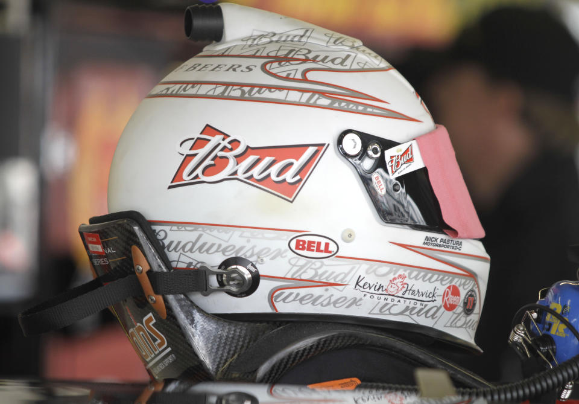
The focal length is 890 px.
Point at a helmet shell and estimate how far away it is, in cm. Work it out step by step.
Pixel: (292, 185)
Edge pixels: (169, 76), (473, 342)
Span in pixels = sqrt((473 - 169)^2 + (342 - 76)^2) = 404 px
Real span ≈ 35.5 cm
Distance = focal length * real span / span in pixels = 890 * 35.5 / 404 = 78.2 cm
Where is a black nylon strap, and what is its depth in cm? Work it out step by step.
Pixel: (105, 298)
Edge pixels: (18, 320), (204, 273)
Span in pixels = sqrt((204 - 18)^2 + (320 - 273)^2) = 192 px
Real span ≈ 16.4 cm
Distance = focal length * real span / span in pixels = 890 * 16.4 / 192 = 76.0 cm
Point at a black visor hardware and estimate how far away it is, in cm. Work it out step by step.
Pixel: (388, 188)
Edge pixels: (341, 133), (438, 230)
Span in pixels = sqrt((438 - 341)^2 + (230 - 133)^2) = 137 px
Real span ≈ 12.1 cm
Distance = focal length * real span / span in pixels = 890 * 12.1 / 137 = 78.6 cm
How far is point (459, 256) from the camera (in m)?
0.832
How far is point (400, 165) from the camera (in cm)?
79.0
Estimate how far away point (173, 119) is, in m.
0.786
